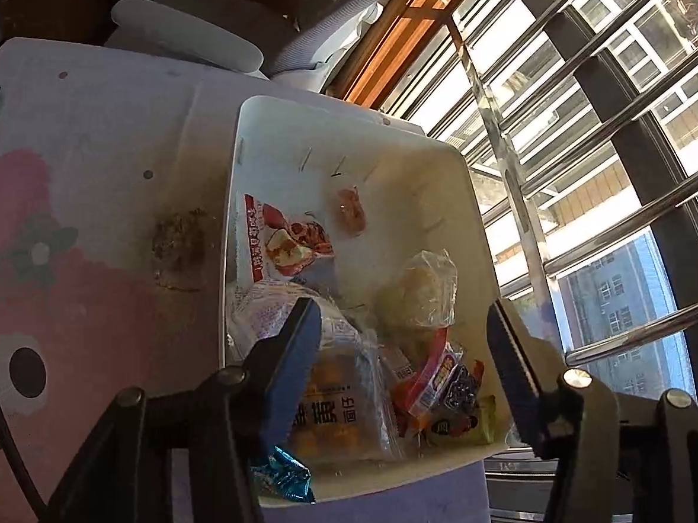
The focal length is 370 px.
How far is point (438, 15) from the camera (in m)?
0.72
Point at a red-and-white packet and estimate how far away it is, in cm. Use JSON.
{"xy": [284, 237], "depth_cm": 28.0}
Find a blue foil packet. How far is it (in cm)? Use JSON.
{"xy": [281, 474], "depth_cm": 17.1}
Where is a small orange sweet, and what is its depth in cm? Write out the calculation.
Pixel: (350, 212)
Edges: (341, 189), (356, 235)
Size in the image = √((356 - 341)² + (235 - 189)²) = 48 px
Physical size ≈ 5.2 cm
Distance = focal length · physical size / size in the image = 370 · 5.2 / 48 = 40.1 cm
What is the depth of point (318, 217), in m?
0.37
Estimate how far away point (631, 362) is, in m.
0.31
